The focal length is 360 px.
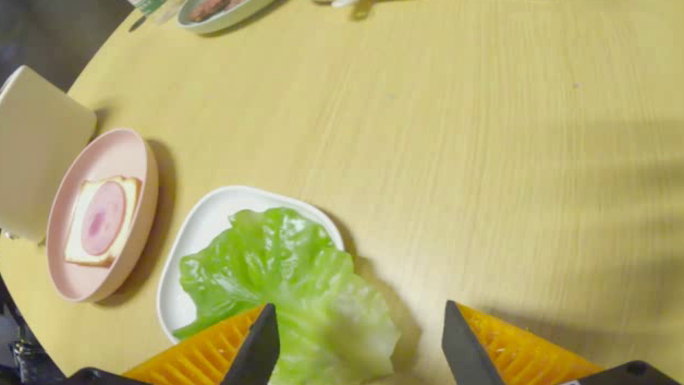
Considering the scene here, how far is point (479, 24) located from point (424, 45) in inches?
2.20

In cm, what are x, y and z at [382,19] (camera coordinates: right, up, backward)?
(3.7, 19.0, -30.3)

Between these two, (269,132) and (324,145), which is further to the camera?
(269,132)

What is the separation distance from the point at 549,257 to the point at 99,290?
1.133 ft

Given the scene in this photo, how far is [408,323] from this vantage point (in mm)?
178

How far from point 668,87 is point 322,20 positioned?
1.096 ft

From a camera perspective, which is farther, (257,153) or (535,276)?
(257,153)

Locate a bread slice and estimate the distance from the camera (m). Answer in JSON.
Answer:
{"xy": [102, 218], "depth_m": 0.303}

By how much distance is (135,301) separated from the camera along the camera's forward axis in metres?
0.264

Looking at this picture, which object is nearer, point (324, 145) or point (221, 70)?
point (324, 145)

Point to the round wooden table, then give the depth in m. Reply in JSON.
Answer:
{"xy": [534, 128], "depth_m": 0.202}

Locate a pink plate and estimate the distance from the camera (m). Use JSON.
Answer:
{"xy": [82, 272], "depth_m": 0.296}

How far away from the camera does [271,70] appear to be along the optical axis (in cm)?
32.6

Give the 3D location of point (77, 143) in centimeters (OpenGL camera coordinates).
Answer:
(-37.7, 7.2, -40.1)

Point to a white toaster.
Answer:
[19, 149]

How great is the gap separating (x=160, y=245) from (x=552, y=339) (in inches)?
11.63

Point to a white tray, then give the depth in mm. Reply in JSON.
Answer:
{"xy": [207, 220], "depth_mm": 261}

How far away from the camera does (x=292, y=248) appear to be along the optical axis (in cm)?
19.3

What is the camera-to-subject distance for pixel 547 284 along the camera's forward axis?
0.159 m

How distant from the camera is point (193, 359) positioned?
9.8cm

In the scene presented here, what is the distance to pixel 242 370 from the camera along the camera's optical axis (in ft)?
0.314

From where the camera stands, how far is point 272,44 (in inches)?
13.68
